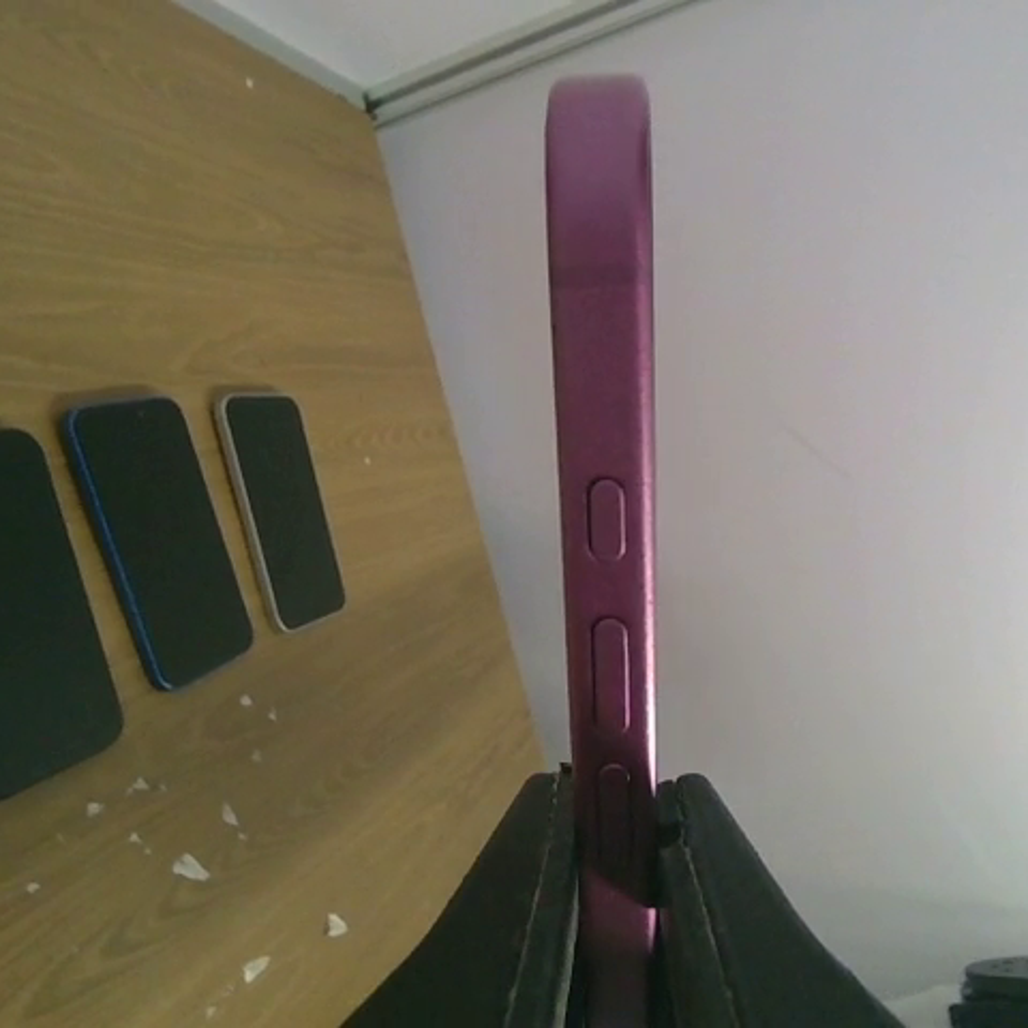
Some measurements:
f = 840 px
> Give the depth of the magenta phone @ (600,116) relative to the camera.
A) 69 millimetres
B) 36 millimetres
A
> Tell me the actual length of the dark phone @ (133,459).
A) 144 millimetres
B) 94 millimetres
A
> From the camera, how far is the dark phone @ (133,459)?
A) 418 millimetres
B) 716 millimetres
A
